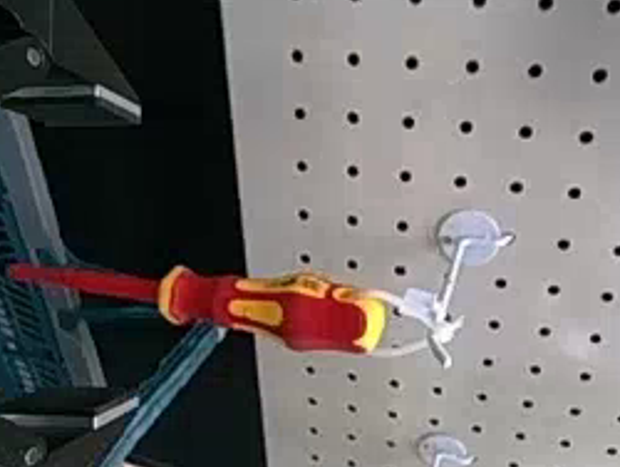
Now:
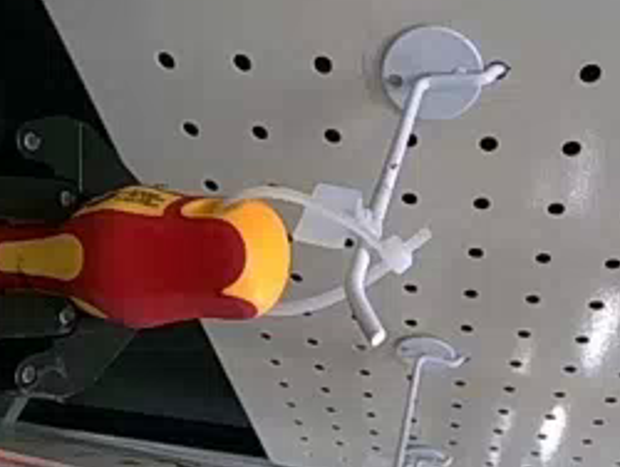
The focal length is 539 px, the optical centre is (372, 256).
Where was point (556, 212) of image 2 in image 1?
[545, 334]
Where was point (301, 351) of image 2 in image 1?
[339, 447]
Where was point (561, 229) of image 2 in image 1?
[548, 348]
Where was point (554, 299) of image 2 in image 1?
[543, 404]
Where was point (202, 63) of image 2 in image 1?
[326, 219]
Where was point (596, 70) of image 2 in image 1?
[566, 243]
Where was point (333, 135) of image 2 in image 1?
[400, 270]
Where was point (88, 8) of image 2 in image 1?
[265, 181]
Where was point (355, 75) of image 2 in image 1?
[422, 234]
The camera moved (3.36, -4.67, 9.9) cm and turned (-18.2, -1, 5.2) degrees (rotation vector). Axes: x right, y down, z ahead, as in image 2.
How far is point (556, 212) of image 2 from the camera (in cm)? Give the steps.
Same point in image 1: (545, 334)
Lens distortion: small
Corrected for the turn = (545, 334) rotated by (18.2, 1, -5.2) degrees = (556, 145)
Shift in y = 145 - 212 = -67 px
Pixels from centre = 145 - 256 = -111 px
Depth = (focal length * move down - pixels from centre * move ahead) / shift = (539 * (-4.67) - (-111) * 9.9) / (-67) = (-2517.13 - (-1098.9)) / (-67) = -1418.23 / (-67) = 21.2 cm
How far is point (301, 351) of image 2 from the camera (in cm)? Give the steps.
Same point in image 1: (339, 447)
Lens distortion: small
Corrected for the turn = (339, 447) rotated by (18.2, 1, -5.2) degrees = (359, 270)
Shift in y = 270 - 351 = -81 px
Pixels from centre = 270 - 256 = 14 px
Depth = (focal length * move down - pixels from centre * move ahead) / shift = (539 * (-4.67) - 14 * 9.9) / (-81) = (-2517.13 - 138.6) / (-81) = -2655.73 / (-81) = 32.8 cm
